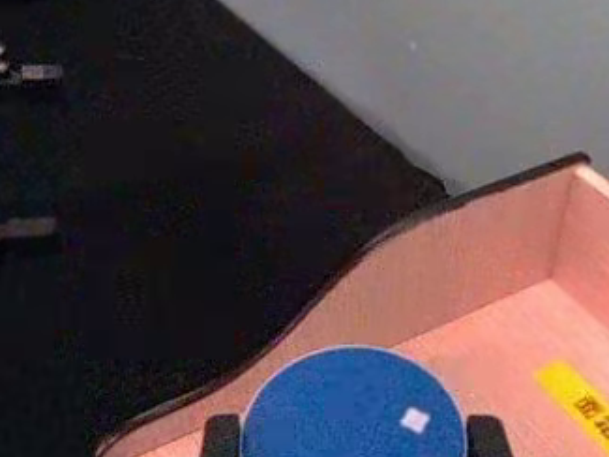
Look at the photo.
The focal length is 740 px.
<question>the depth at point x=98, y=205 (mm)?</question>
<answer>480 mm</answer>
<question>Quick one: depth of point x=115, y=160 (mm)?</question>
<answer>520 mm</answer>
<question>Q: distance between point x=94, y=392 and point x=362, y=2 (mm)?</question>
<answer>304 mm</answer>
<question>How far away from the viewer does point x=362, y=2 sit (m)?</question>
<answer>0.496 m</answer>
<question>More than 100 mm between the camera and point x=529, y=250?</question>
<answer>yes</answer>
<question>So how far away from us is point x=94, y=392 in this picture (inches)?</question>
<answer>14.3 in</answer>
